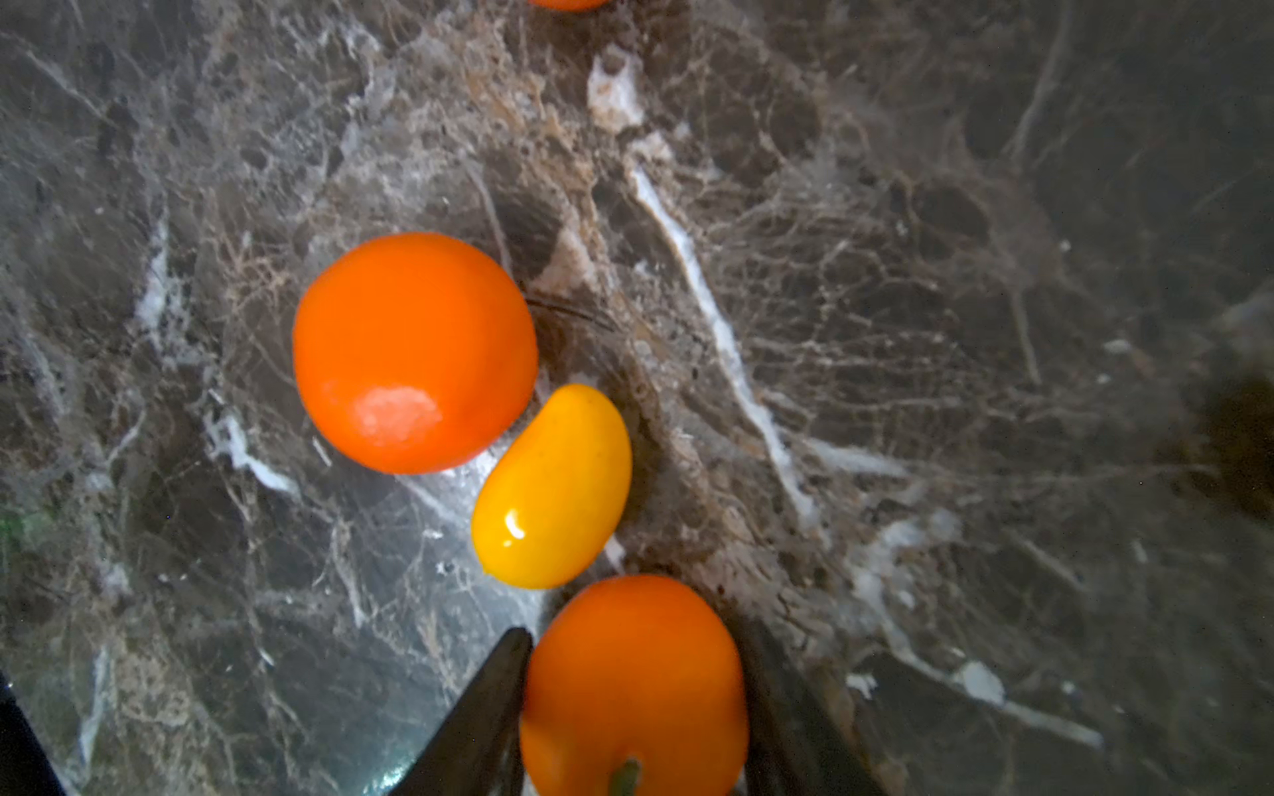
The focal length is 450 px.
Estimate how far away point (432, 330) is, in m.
0.075
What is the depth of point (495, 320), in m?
0.081
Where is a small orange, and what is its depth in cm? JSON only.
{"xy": [413, 333], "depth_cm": 7.5}
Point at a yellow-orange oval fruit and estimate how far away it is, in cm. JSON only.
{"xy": [555, 490], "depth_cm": 8.1}
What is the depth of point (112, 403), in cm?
12.1
